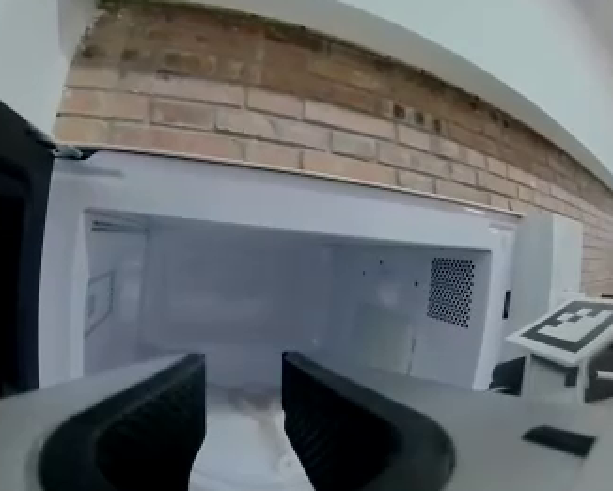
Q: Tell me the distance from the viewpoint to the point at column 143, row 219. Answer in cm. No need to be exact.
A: 13 centimeters
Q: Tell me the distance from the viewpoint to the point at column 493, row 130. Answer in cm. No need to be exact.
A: 83 centimeters
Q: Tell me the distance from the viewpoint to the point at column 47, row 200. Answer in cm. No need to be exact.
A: 9 centimeters
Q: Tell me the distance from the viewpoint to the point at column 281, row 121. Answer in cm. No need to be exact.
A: 53 centimeters
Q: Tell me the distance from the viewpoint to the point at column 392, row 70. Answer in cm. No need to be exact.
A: 65 centimeters
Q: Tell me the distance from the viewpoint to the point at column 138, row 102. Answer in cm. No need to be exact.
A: 41 centimeters
